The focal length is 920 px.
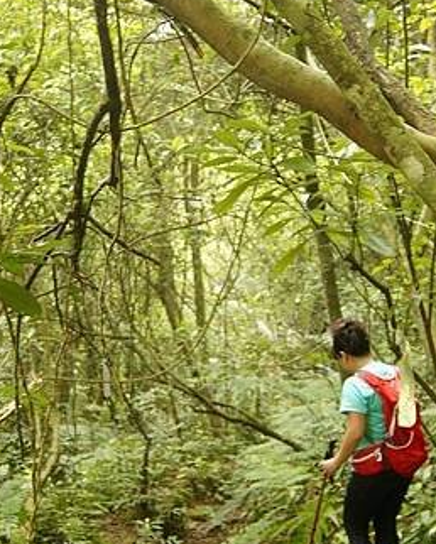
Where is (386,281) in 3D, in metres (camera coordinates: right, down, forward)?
(1.31, 0.08, 7.24)

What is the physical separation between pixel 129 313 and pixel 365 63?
1.30 meters

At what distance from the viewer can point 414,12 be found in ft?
17.1

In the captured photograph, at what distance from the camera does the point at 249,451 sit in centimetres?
832

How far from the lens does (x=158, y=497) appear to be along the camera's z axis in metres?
8.32

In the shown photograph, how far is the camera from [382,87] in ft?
10.7

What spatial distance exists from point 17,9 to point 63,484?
3.89 meters

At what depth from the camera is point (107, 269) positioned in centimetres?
342

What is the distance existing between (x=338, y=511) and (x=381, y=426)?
1616 millimetres

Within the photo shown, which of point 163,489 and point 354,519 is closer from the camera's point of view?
point 354,519

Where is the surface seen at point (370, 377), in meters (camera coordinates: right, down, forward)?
(0.91, 0.63, 5.44)

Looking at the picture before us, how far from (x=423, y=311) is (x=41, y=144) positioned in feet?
16.4

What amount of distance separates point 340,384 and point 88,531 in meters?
3.41

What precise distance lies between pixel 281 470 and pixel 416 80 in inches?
125

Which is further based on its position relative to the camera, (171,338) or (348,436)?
(171,338)

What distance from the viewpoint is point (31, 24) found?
7.93 metres

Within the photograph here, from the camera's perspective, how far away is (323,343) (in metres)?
11.0

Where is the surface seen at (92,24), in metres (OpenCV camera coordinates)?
(-1.17, -2.28, 8.66)

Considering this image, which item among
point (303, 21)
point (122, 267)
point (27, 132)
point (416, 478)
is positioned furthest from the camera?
point (27, 132)

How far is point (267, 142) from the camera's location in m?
3.75

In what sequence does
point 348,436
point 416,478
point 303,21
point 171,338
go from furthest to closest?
point 171,338 > point 416,478 > point 348,436 > point 303,21

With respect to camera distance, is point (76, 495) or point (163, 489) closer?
point (76, 495)

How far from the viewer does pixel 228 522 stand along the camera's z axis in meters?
8.45
